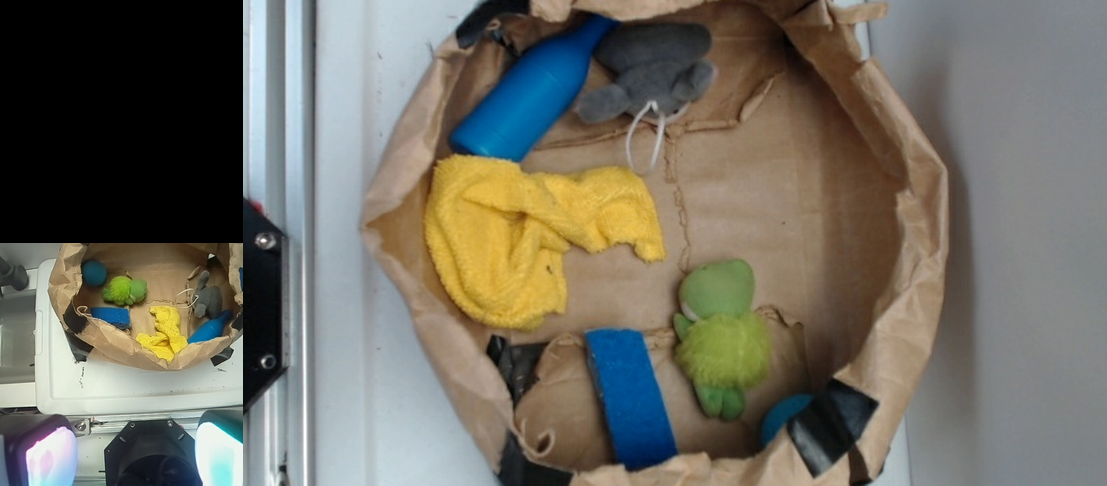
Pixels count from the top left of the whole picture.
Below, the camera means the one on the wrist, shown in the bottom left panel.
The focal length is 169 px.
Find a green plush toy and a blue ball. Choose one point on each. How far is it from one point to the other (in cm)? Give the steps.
Green plush toy: at (124, 290), depth ≈ 26.2 cm
Blue ball: at (94, 272), depth ≈ 27.1 cm
Difference across the image ≈ 6.2 cm
Depth difference = 27.1 - 26.2 = 0.9 cm
Distance = sqrt(difference across the image^2 + depth difference^2) = sqrt(6.2^2 + 0.9^2) = 6.3 cm
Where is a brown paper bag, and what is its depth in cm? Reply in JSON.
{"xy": [122, 345], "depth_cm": 16.8}
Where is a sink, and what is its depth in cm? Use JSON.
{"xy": [2, 343], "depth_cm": 39.6}
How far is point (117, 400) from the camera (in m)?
0.284
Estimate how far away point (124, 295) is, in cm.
26.6
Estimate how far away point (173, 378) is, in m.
0.284
